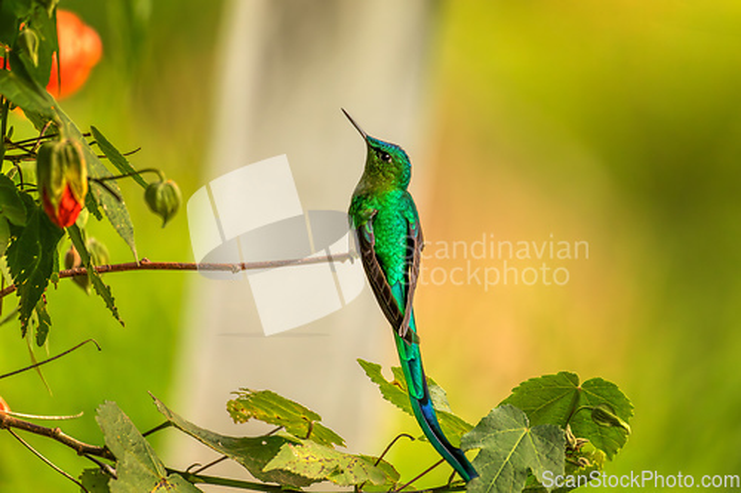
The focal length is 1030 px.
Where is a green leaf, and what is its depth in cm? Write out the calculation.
Position in the image: (242, 449)
Opposite edges: (154, 401), (314, 481)
Apparent span = sqrt((314 - 154)**2 + (481 - 401)**2) = 179 px
True span ~ 7.9 cm
Distance = focal length * true span / apparent span = 1030 * 7.9 / 179 = 45.5 cm
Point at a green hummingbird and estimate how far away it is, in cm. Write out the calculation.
Position in the image: (396, 273)
Opposite edges: (343, 110), (467, 480)
Apparent span = sqrt((467 - 343)**2 + (480 - 110)**2) = 390 px
True span ~ 17.6 cm
Distance = focal length * true span / apparent span = 1030 * 17.6 / 390 = 46.5 cm
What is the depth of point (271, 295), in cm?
59.2
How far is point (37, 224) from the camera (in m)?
0.428
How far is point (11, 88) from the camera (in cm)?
36.8
